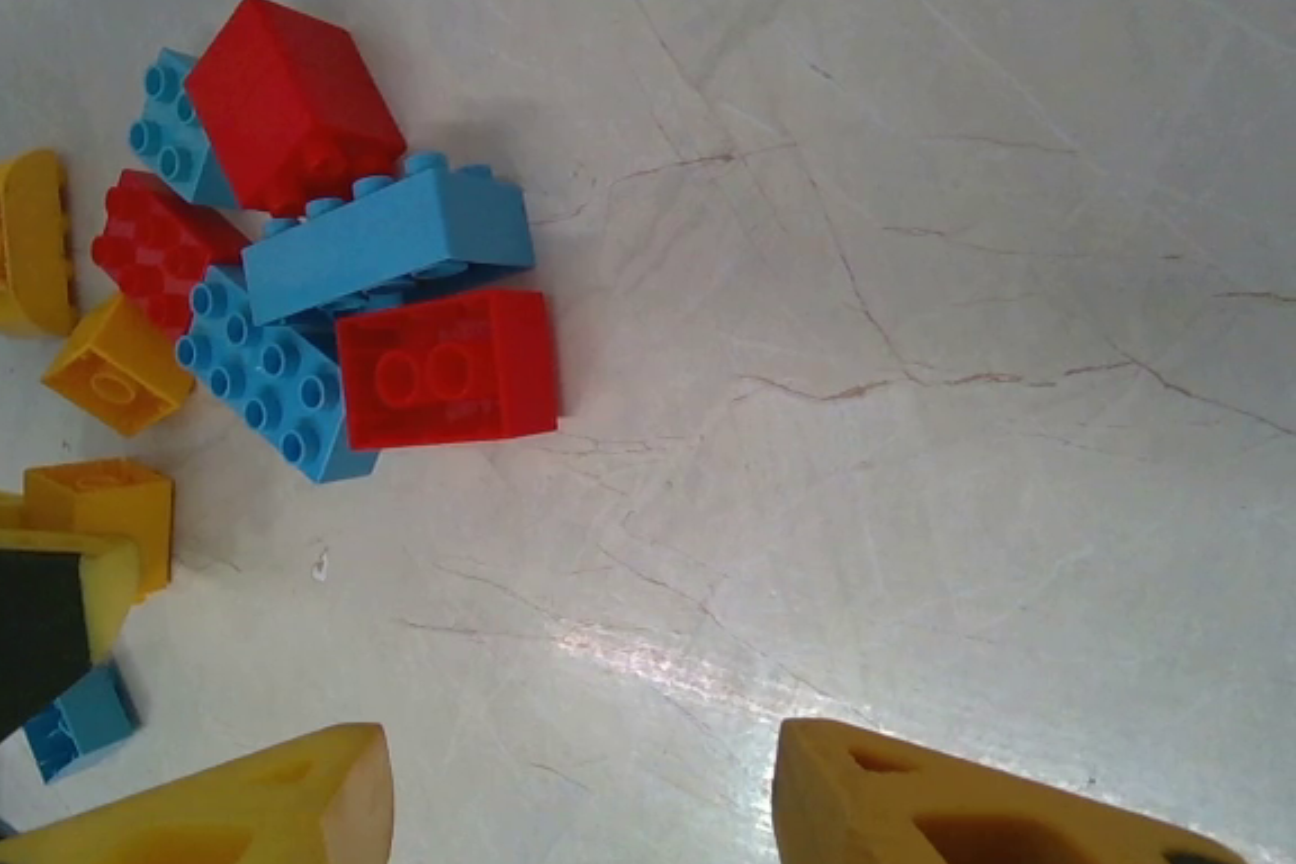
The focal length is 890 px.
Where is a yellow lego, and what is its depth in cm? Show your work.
Position in the image: (7, 203)
Edge pixels: (8, 161), (22, 333)
Apparent size = √((22 - 8)² + (333 - 161)²) = 173 px
Physical size ≈ 5.7 cm
Depth = focal length · physical size / apparent size = 890 · 5.7 / 173 = 29.3 cm
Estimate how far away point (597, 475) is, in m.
0.20
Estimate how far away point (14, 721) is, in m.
0.24
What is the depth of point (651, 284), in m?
0.19
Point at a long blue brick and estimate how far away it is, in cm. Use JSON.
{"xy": [433, 232], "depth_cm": 18.1}
